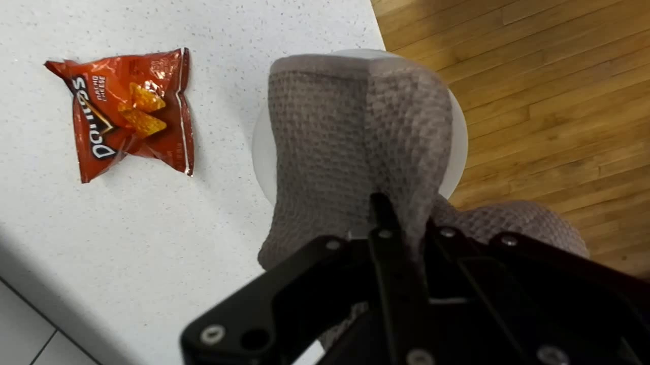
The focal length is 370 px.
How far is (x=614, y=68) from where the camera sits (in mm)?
1229

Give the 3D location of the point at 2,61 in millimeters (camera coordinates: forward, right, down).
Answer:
(391, -344, -123)

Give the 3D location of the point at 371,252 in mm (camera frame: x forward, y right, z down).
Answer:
(111, 13, 22)

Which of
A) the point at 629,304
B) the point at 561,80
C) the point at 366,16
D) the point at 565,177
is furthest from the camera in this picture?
the point at 565,177

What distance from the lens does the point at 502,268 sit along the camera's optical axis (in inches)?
3.79

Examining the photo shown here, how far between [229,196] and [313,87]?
334 millimetres

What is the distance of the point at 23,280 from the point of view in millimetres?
554

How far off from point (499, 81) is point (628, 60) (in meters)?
0.410

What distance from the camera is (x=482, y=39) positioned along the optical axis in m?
1.194

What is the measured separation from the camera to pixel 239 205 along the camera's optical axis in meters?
0.481

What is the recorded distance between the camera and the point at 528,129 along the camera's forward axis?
4.409ft

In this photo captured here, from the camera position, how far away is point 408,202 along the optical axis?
14.4 cm

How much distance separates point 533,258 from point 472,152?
4.545ft

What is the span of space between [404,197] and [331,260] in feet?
0.155

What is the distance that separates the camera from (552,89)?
1271mm

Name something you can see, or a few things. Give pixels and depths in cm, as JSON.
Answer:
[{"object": "bowl", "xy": [460, 147], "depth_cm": 33.7}, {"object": "towel", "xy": [325, 147], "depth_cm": 17.0}]

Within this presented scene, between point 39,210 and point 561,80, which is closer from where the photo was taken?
point 39,210
